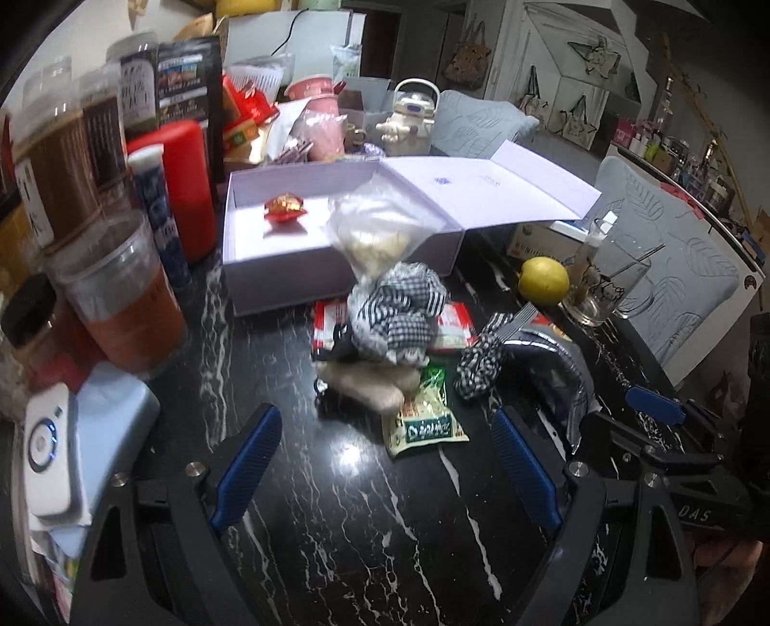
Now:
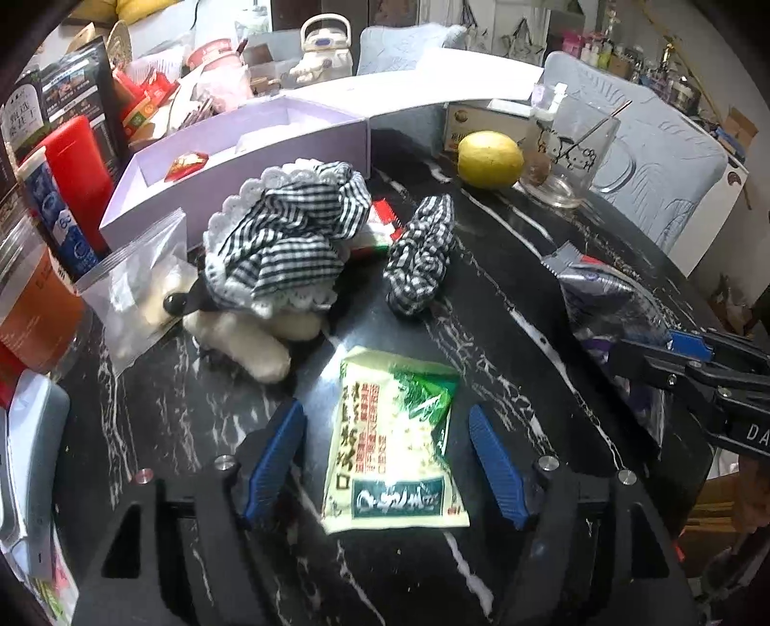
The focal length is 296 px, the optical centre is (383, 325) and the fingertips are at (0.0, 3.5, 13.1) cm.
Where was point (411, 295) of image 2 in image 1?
[471, 388]
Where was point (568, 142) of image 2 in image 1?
[606, 280]
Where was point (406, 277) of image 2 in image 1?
[472, 375]
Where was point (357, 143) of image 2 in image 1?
[450, 247]
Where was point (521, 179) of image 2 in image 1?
[563, 299]
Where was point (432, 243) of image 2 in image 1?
[493, 355]
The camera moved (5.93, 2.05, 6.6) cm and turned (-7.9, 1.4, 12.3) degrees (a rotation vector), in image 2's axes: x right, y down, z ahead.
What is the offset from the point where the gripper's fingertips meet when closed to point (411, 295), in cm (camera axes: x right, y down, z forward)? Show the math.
Match in image 1: (471, 388)
Lens distortion: too large to triangulate
Depth by eye ≈ 14.2 cm
Right of the camera = (x - centre x) · depth / focal length = (411 - 383) · 14.2 / 296 = 1.3 cm
Down from the camera = (y - centre y) · depth / focal length = (295 - 325) · 14.2 / 296 = -1.4 cm
From the fingertips = (right, down, depth) - fingertips = (1.3, -1.4, 14.2) - (0.0, 3.5, 13.1) = (1.3, -4.9, 1.1) cm
Between the fingers? no
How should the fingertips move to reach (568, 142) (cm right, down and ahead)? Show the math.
Match in image 1: (606, 280)
Lens distortion: too large to triangulate
Depth by eye ≈ 17.4 cm
Right of the camera ≈ 15.3 cm
Down from the camera ≈ -15.2 cm
From the fingertips = (right, down, depth) - fingertips = (15.3, -15.2, 17.4) - (0.0, 3.5, 13.1) = (15.3, -18.7, 4.3) cm
Between the fingers? no
